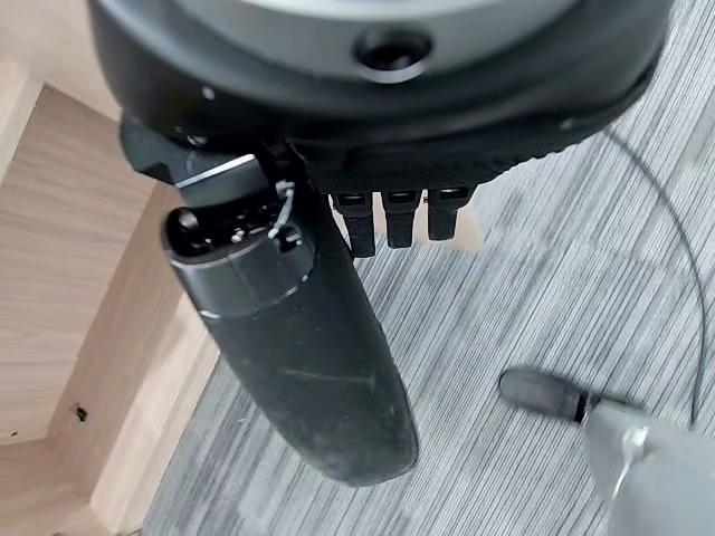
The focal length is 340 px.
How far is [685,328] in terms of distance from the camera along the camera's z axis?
44.9 centimetres

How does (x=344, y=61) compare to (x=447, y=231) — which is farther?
(x=447, y=231)

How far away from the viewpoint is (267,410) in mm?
73

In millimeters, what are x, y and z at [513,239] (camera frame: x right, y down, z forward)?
(252, -64, 539)

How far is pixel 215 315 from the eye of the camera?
61 mm

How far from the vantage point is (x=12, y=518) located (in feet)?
1.959

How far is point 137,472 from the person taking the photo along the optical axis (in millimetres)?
683

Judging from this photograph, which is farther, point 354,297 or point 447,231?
point 447,231

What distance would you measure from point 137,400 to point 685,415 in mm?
927

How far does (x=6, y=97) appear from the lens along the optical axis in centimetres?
30.8

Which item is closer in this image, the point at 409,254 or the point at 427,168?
the point at 427,168

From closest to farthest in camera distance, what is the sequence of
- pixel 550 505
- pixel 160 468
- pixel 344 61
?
pixel 344 61, pixel 550 505, pixel 160 468

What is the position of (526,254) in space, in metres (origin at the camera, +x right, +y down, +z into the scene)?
(0.269, -0.040, 0.531)

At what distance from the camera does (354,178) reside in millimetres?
69

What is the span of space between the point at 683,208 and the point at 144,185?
38.52 inches

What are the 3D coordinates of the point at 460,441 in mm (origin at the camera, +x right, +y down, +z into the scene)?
(168, 261, 541)

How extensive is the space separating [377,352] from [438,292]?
1.702 ft

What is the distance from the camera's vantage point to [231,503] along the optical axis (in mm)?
673

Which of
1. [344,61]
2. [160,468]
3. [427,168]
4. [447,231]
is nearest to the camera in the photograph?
[344,61]

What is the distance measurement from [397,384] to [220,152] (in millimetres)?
62

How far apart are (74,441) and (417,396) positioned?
78.3cm

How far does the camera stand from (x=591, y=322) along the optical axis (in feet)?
1.606

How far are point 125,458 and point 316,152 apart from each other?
34.78 inches
